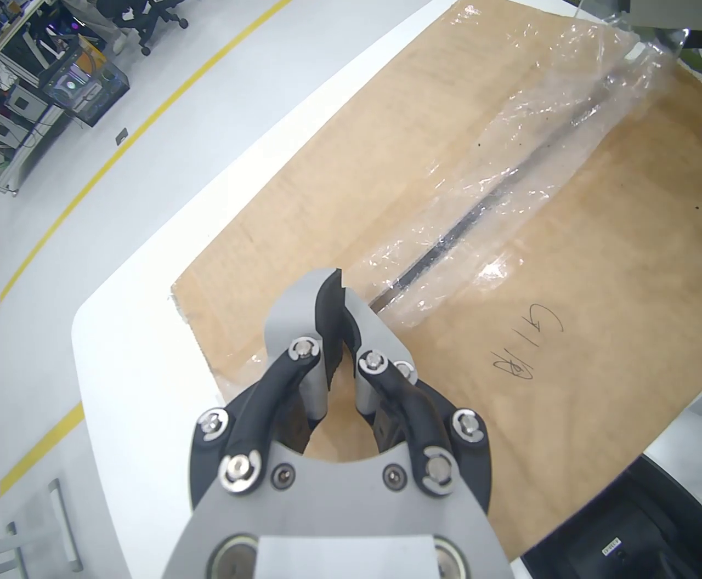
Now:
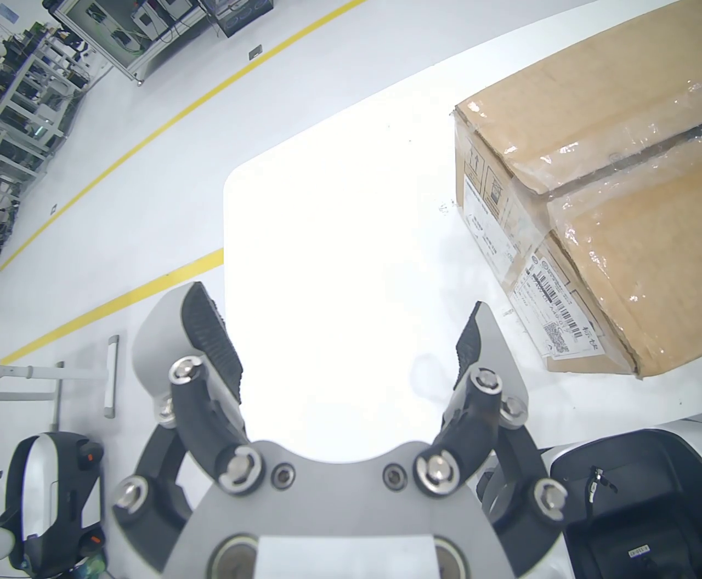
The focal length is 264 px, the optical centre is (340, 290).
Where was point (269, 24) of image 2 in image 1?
[129, 106]
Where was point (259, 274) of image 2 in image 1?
[122, 433]
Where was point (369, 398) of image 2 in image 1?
hidden
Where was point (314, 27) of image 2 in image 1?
[173, 99]
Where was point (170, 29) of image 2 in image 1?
[31, 132]
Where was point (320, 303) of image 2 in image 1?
[184, 456]
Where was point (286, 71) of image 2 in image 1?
[156, 149]
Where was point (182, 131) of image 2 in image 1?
[66, 234]
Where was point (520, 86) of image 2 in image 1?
[222, 256]
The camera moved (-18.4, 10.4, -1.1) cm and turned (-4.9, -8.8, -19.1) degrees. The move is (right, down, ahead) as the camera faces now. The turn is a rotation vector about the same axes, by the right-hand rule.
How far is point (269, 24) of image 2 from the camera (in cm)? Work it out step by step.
In image 1: (129, 106)
Lens distortion: too large to triangulate
Depth by eye ≈ 185.3 cm
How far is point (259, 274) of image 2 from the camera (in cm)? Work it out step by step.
In image 1: (122, 433)
Lens distortion: too large to triangulate
Depth by eye ≈ 46.4 cm
